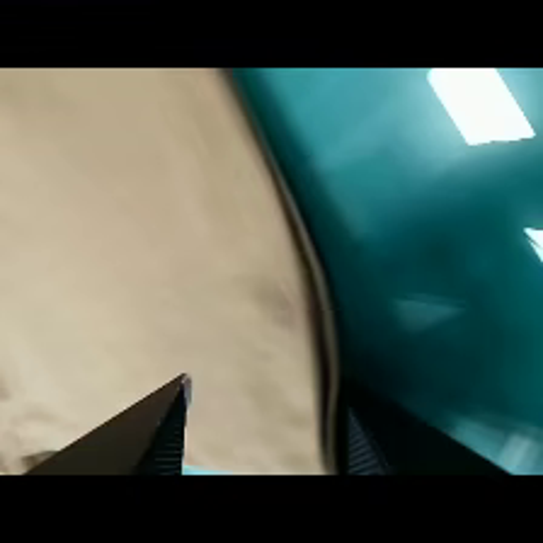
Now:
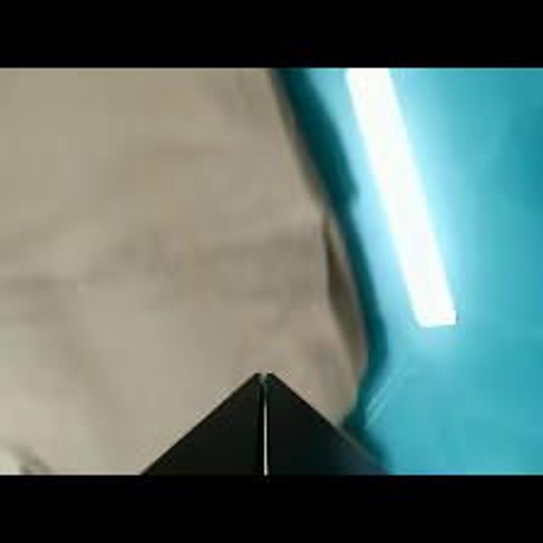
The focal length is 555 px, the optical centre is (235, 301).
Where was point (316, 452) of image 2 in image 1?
on the gripper
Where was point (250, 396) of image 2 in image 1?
on the gripper
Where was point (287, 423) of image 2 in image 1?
on the gripper
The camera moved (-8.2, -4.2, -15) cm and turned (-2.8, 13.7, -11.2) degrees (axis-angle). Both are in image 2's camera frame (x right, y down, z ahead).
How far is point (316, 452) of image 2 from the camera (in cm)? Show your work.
Match in image 1: it moves with the camera, so can't triangulate
Depth ≈ 11.2 cm
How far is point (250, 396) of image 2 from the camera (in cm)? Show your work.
Match in image 1: it moves with the camera, so can't triangulate
Depth ≈ 14.6 cm
